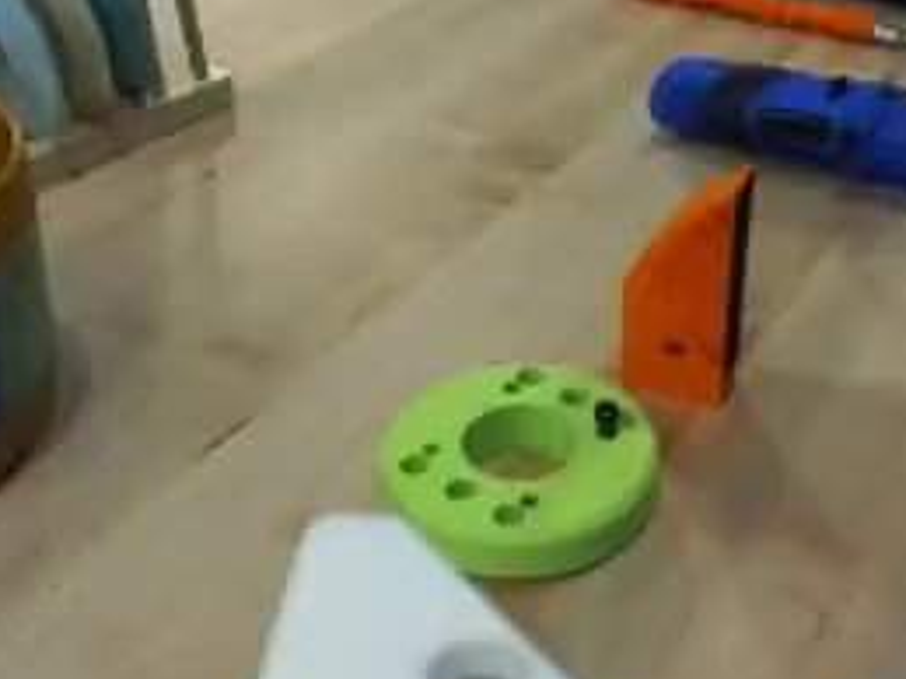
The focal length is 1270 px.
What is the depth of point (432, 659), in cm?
14.4
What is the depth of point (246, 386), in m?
0.466
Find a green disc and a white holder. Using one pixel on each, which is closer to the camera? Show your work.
Green disc: at (522, 446), depth: about 43.1 cm
White holder: at (96, 141), depth: about 59.4 cm
Depths: 43.1 < 59.4
Closer to the camera: green disc
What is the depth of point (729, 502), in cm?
42.1
